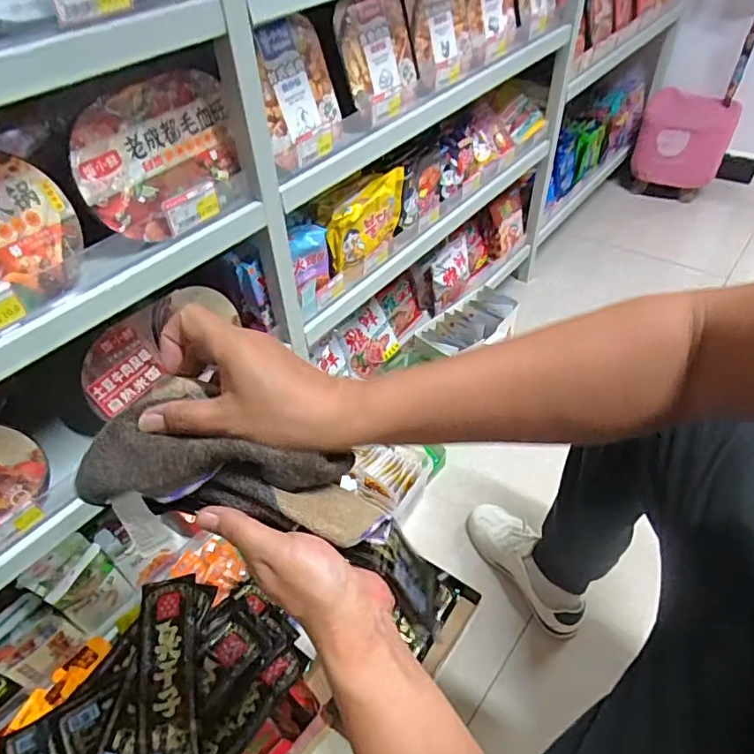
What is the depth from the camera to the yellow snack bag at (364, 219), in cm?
88.2
